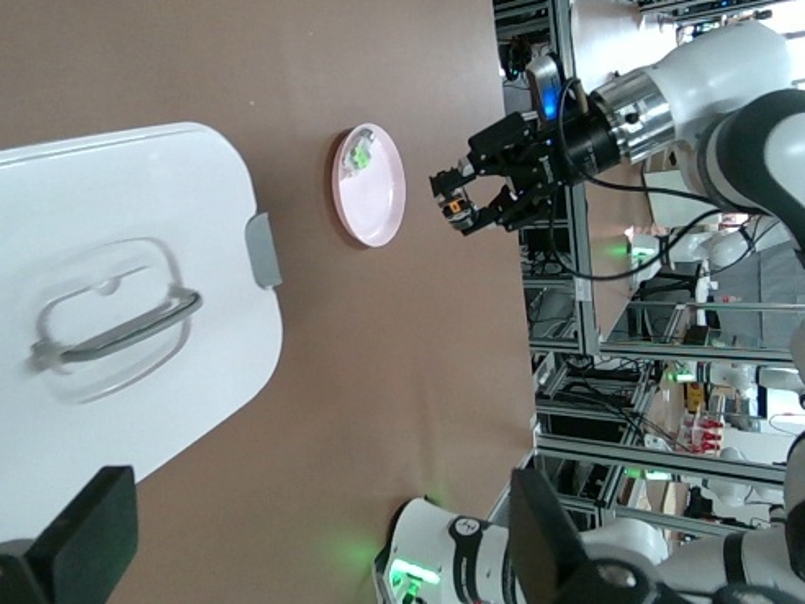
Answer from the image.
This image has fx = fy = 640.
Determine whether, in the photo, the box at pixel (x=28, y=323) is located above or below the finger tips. above
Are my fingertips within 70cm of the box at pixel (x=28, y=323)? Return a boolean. true
